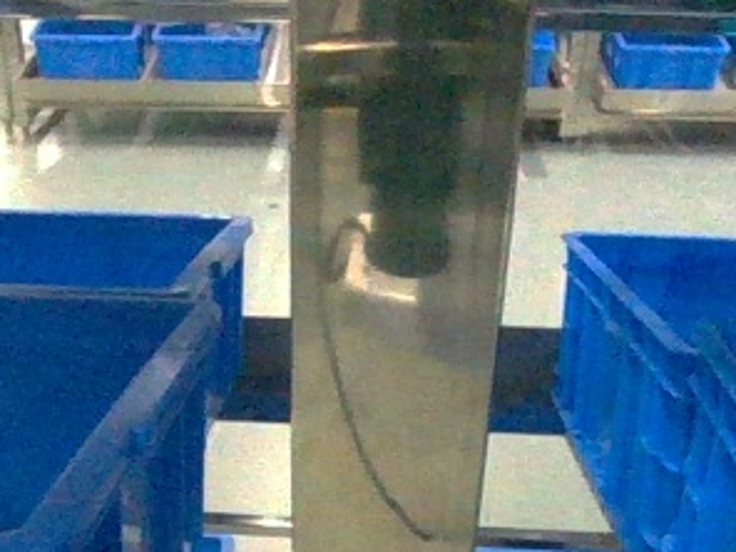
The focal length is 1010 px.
Is the surface at <192, 326> out past 0.38m from the camera? Answer: yes
Is the surface at <433, 525> out past 0.28m from the camera? Answer: no
Is the surface at <93, 466> out past 0.2m from the camera? Answer: yes
Is the surface at <657, 279> out past 0.5m from the camera? Answer: yes
Is the surface at <573, 284> out past 2m from the camera? Answer: no
Is the surface at <182, 384> out past 1m from the camera? Answer: no
What's the distance from my viewpoint to the surface at <570, 274> in m? Answer in a sentence. Answer: Along the camera's viewing axis, the surface at <570, 274> is 0.915m out.
